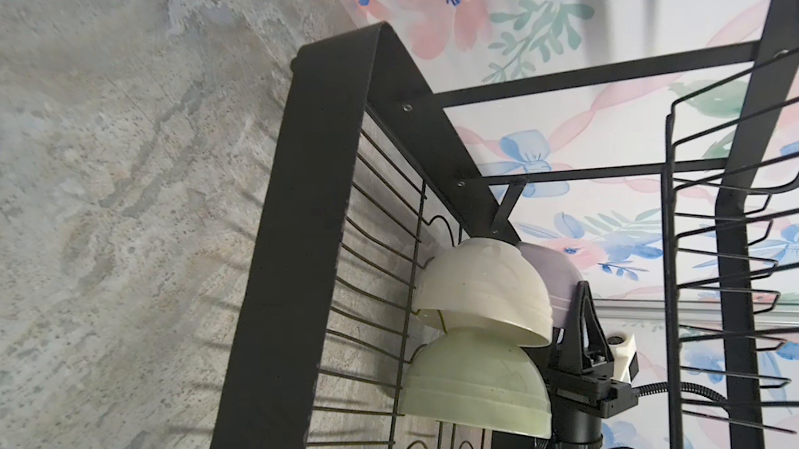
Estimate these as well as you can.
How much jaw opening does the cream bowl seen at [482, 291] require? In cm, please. About 6.3cm
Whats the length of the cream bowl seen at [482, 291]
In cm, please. About 9.7cm
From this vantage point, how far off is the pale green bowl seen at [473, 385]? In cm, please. About 28.7cm
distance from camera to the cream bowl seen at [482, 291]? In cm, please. About 30.3cm
